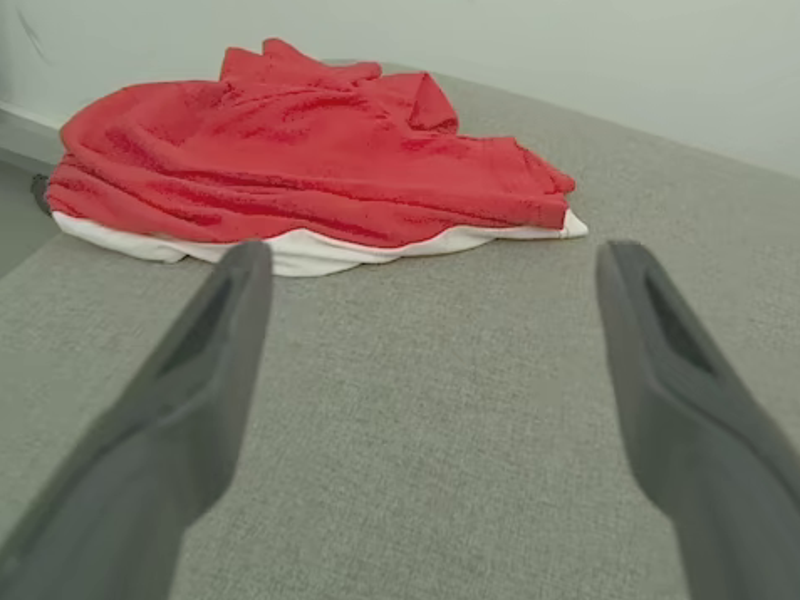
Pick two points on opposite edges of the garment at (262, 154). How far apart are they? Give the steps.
Actual size ≈ 26.3 cm
Edges: (63, 131), (571, 192)
Apparent size = √((571 − 63)² + (192 − 131)²) = 512 px
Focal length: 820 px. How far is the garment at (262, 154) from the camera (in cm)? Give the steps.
Distance from the camera = focal length × actual size ÷ apparent size = 820 × 26.3 ÷ 512 = 42.1 cm
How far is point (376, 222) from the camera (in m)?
0.37
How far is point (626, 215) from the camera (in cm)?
43.3
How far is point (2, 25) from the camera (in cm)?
86.9
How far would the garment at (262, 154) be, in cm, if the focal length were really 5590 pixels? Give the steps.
Distance from the camera = focal length × actual size ÷ apparent size = 5590 × 26.3 ÷ 512 = 287.1 cm
